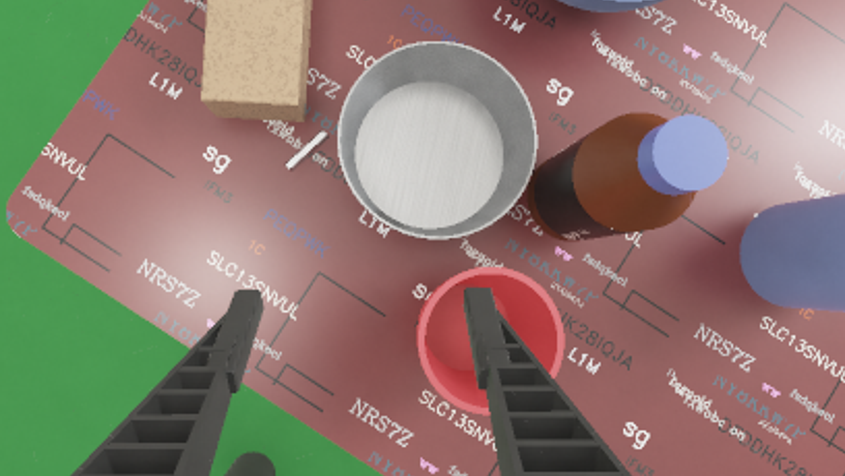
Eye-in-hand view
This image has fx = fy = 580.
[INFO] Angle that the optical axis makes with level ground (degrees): 83
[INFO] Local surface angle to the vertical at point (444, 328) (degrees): 90
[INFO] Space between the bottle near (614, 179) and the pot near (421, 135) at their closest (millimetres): 11
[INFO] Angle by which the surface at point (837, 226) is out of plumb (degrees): 0
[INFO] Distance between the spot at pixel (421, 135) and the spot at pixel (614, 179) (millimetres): 131
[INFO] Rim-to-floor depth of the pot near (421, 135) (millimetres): 40
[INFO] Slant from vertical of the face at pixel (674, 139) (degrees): 90
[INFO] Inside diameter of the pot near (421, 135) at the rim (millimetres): 105
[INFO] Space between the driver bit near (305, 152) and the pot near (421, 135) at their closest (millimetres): 16
